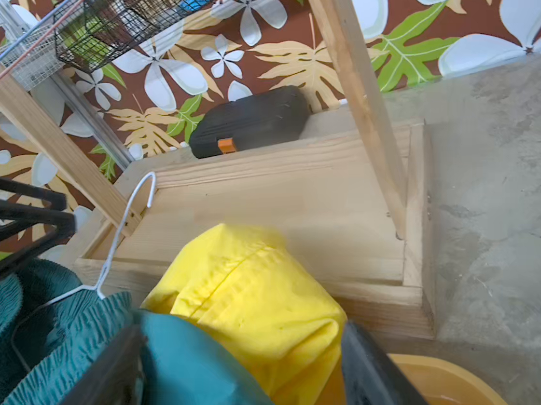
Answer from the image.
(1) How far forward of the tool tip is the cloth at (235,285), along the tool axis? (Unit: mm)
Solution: Something like 108 millimeters.
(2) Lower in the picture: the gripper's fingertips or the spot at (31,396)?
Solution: In the picture, the spot at (31,396) appears lower than the gripper's fingertips.
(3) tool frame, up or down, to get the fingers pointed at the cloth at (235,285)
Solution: It's down.
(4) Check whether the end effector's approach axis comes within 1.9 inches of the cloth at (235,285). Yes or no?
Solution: no
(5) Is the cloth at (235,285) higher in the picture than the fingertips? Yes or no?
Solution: Yes.
